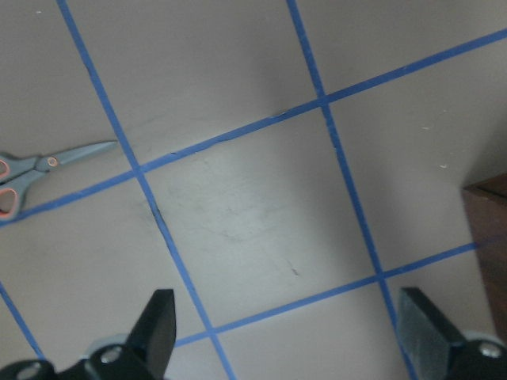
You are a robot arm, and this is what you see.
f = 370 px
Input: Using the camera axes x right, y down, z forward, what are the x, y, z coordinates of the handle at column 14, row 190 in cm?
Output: (-29.7, 0.2, 44.8)
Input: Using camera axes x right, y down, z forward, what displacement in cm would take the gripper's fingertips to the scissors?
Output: (-30.4, -7.9, 28.7)
